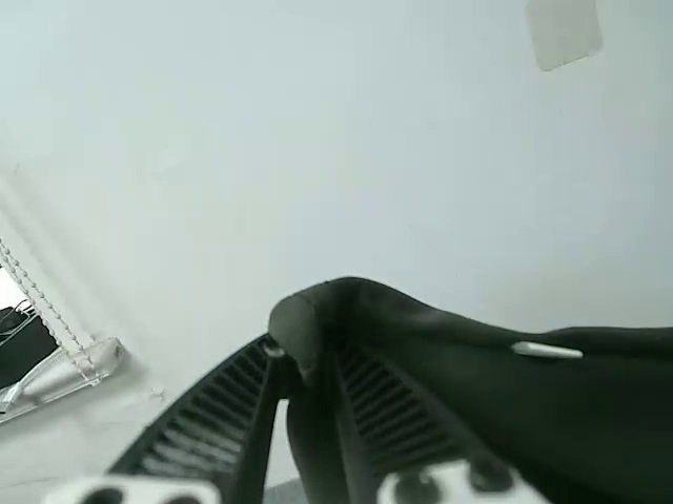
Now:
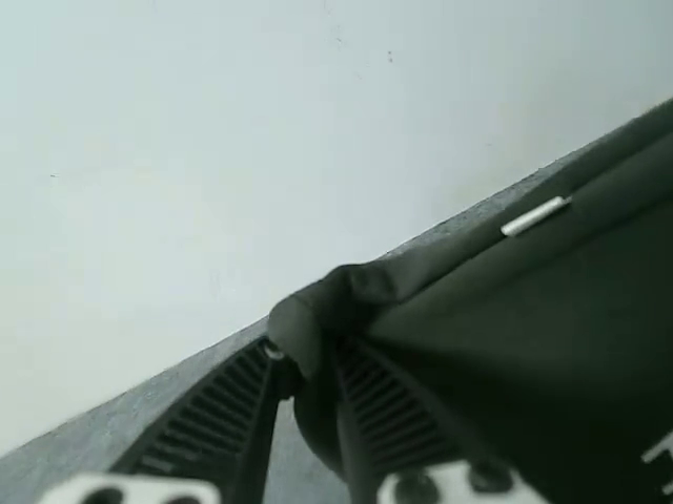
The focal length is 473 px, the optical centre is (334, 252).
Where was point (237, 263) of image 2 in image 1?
hidden
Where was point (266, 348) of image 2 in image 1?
on the gripper
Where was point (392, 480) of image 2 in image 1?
on the gripper
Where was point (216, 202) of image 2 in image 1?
hidden
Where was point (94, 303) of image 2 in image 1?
hidden
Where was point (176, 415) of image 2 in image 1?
on the gripper
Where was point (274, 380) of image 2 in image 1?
on the gripper
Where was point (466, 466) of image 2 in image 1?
on the gripper
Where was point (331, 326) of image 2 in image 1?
on the gripper
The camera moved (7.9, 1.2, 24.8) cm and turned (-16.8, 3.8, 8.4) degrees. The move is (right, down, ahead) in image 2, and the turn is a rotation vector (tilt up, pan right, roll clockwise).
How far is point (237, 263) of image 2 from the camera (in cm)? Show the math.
In image 1: hidden, so can't triangulate
Depth by eye ≈ 36.1 cm
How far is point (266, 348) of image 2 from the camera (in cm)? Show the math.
In image 1: it moves with the camera, so can't triangulate
Depth by eye ≈ 11.7 cm
